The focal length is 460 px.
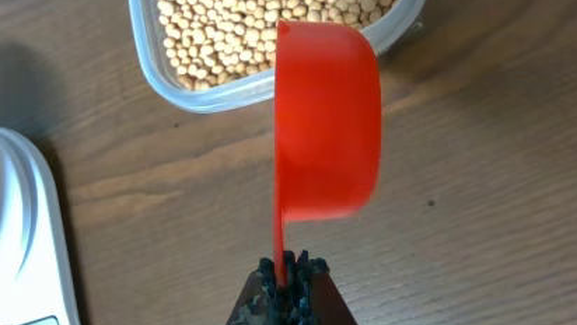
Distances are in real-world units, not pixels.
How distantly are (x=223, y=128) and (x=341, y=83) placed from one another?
216 millimetres

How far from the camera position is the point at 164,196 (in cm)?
31.9

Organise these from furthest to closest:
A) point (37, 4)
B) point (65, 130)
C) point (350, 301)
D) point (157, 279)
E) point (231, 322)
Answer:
point (37, 4), point (65, 130), point (157, 279), point (350, 301), point (231, 322)

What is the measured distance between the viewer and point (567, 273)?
0.777 feet

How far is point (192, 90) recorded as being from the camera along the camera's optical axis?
0.795 feet

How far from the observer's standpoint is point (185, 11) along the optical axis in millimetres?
261

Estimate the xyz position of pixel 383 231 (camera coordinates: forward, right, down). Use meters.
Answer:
(0.269, 0.055, 0.040)

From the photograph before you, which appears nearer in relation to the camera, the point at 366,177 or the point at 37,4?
the point at 366,177

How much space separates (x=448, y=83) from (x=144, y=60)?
174 mm

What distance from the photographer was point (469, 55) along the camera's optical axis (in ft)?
0.863

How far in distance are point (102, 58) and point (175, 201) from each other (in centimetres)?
13.3

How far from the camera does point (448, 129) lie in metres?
0.263

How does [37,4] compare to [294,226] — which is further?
[37,4]

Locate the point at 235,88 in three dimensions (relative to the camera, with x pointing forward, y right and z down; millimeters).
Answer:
(226, -26, -37)

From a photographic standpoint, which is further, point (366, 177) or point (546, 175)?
point (546, 175)

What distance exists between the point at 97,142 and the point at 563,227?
0.311 meters

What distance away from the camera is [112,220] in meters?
0.330

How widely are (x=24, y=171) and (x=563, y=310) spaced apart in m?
0.350

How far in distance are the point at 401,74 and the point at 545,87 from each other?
0.077 metres

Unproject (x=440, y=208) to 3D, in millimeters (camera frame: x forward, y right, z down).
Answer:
(260, 85, 25)

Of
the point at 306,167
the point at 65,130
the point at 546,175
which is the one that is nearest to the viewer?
the point at 306,167

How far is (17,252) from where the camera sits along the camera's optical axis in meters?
0.312

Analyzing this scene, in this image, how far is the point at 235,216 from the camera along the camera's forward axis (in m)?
0.299
